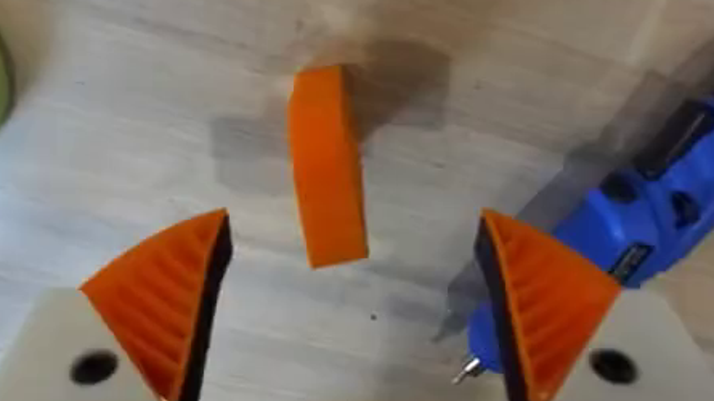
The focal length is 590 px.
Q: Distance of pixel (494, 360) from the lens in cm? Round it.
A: About 28 cm.
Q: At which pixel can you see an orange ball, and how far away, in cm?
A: There isn't an orange ball in this view.
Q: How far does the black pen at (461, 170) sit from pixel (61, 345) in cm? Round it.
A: I can't tell, because I don't see any black pen.
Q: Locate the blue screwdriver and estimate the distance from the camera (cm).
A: (692, 178), 24 cm
